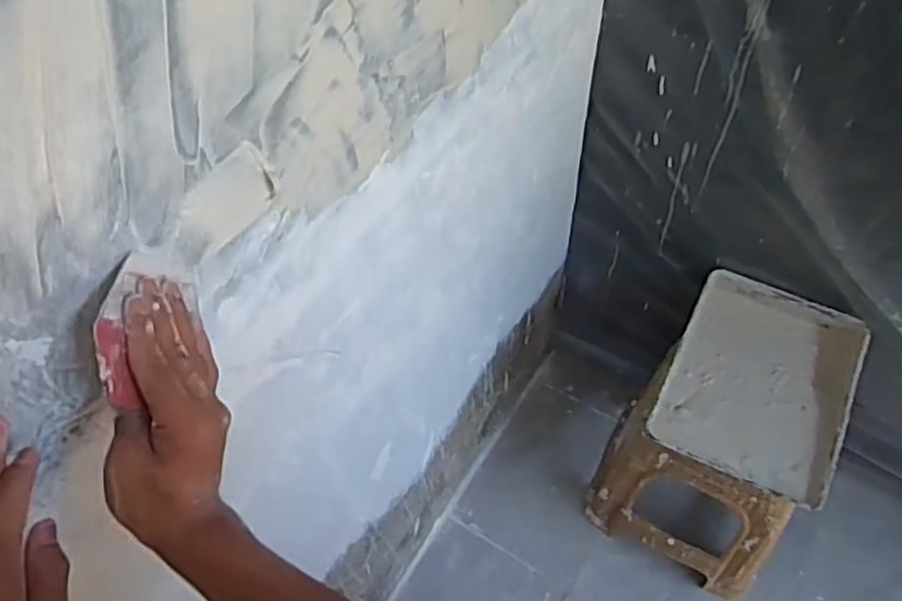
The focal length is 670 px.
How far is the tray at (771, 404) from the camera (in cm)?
113.6
